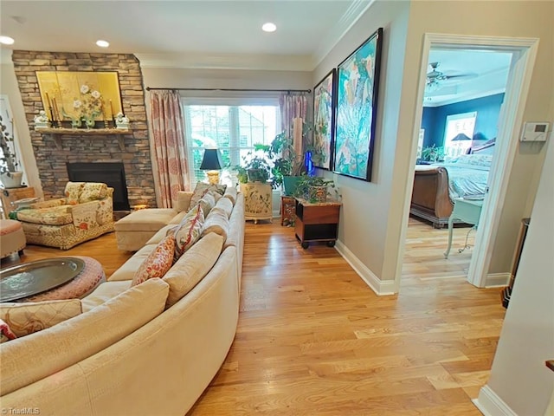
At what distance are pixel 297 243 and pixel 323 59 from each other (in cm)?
280

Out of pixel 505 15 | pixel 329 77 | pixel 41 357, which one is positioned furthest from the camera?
pixel 329 77

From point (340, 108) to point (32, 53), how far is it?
4.96 m

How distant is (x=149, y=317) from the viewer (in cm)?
103

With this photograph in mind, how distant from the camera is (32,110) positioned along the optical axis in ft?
13.7

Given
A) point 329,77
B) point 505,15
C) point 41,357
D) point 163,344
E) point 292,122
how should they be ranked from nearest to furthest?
point 41,357 < point 163,344 < point 505,15 < point 329,77 < point 292,122

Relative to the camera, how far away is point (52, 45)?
373cm

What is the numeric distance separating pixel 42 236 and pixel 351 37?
4572mm

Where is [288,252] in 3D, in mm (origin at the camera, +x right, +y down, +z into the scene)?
(152, 581, 3234)

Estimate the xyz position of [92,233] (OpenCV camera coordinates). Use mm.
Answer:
(-2703, 373, 3627)

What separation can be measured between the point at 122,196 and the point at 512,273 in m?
5.52

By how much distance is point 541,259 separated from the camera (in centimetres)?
106

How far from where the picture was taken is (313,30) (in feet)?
10.4

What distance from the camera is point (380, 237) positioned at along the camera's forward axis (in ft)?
7.56

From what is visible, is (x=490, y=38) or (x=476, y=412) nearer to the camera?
(x=476, y=412)

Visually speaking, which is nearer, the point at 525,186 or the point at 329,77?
the point at 525,186

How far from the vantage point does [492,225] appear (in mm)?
2301

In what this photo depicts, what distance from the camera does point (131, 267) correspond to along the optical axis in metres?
1.95

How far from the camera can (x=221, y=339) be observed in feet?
4.72

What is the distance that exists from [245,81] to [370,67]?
2634mm

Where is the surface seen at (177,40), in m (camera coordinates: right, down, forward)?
(-1.40, -2.36, 3.50)

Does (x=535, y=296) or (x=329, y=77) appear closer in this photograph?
(x=535, y=296)

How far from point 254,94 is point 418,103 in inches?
122
